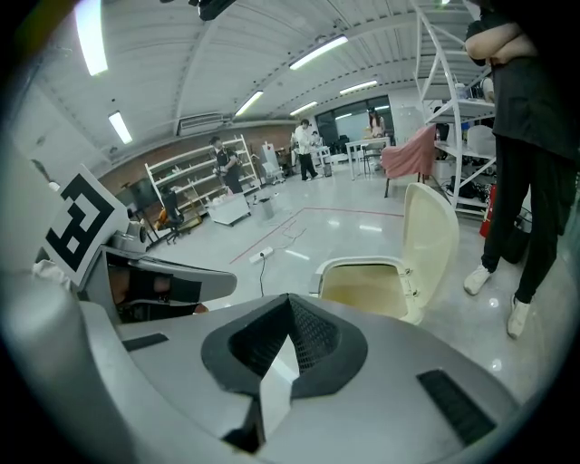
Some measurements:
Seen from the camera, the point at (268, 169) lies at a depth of 4.5 metres.
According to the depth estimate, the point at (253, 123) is 4.0 metres from the camera.
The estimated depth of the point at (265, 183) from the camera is 4.9 metres.
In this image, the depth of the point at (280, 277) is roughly 0.9 metres.
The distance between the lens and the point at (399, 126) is 3.2 metres.
